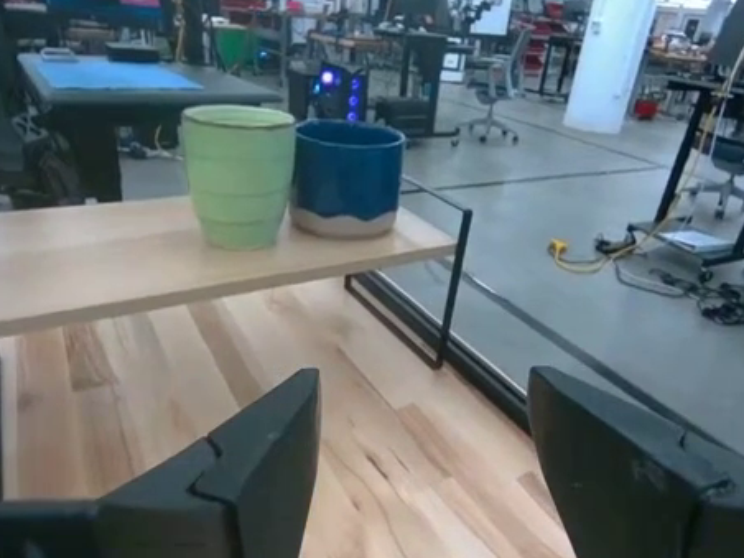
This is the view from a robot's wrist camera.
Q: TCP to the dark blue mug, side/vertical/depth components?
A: Roughly 33 millimeters to the left, 10 millimeters up and 363 millimeters forward.
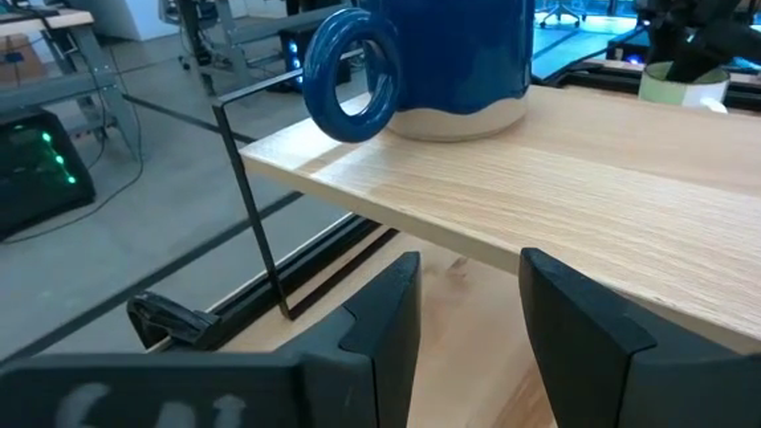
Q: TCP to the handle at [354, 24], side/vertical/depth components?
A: Roughly 47 millimeters to the left, 62 millimeters up and 132 millimeters forward.
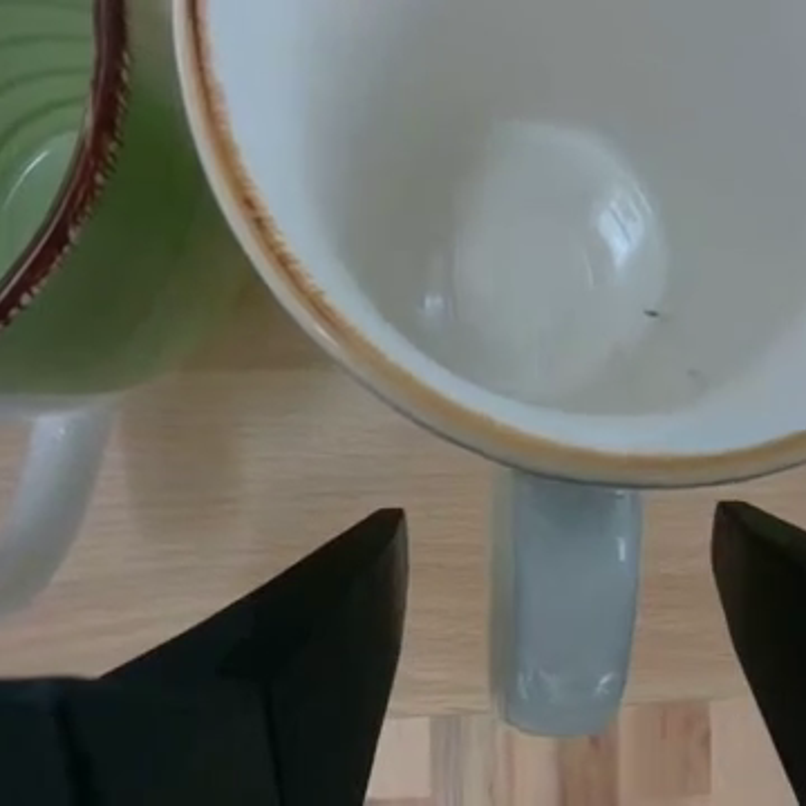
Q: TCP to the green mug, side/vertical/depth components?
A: Roughly 112 millimeters to the left, 56 millimeters up and 69 millimeters forward.
